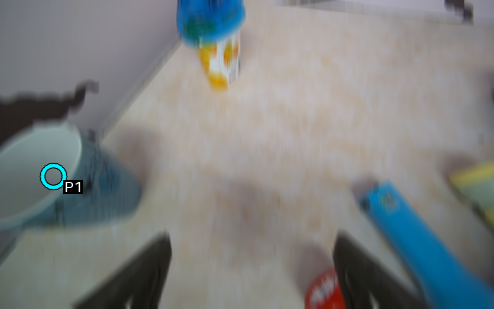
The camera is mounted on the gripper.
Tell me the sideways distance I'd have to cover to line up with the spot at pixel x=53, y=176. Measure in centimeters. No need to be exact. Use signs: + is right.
-20
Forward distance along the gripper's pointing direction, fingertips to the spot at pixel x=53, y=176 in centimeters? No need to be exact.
9
